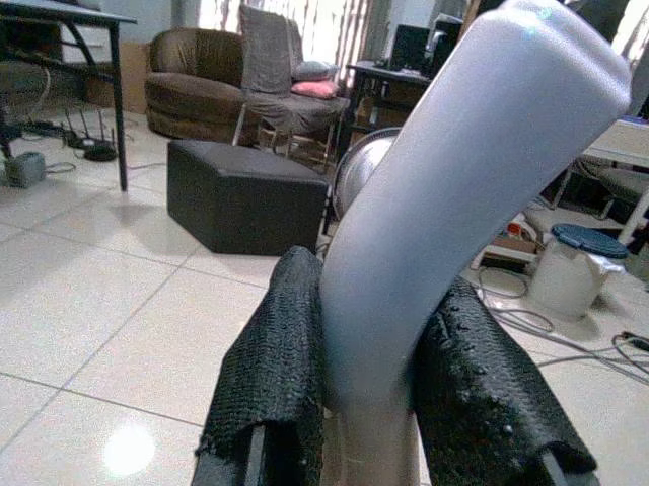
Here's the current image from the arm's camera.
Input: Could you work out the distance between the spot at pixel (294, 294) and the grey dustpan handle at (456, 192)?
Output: Around 3.3 centimeters.
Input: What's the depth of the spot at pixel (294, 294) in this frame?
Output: Estimated at 7.5 centimeters.
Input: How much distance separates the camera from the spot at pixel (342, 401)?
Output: 7.8 centimeters, roughly.
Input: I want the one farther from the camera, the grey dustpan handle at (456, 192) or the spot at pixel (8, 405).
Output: Looks like the spot at pixel (8, 405).
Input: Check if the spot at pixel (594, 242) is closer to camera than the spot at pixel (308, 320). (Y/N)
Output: N
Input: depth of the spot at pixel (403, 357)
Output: I'd estimate 7.2 centimeters.
